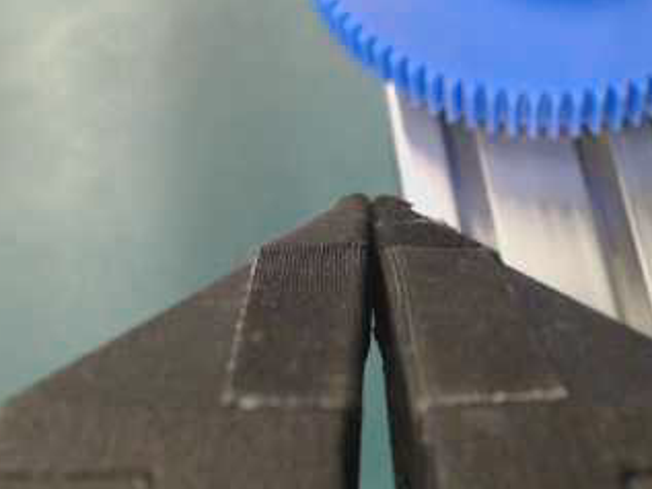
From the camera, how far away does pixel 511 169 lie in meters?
0.316

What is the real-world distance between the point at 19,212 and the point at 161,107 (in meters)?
0.046

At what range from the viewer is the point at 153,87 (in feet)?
1.162

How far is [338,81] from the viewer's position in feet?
1.146

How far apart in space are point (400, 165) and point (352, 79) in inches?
1.55

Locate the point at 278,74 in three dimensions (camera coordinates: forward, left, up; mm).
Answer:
(352, 12, 45)

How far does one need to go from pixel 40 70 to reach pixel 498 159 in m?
0.128

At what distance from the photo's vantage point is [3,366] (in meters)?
0.321

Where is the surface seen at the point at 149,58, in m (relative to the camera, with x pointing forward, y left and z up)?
(0.359, 0.048, 0.050)

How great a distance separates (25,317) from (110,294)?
0.021 metres

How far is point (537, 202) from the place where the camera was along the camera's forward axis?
311mm

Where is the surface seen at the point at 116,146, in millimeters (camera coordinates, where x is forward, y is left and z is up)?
(347, 54, 25)

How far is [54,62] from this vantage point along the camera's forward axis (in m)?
0.361

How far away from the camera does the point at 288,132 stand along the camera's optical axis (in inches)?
13.52

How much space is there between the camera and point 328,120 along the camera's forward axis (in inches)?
13.55

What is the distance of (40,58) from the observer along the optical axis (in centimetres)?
36.2

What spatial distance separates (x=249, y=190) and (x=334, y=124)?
28 millimetres
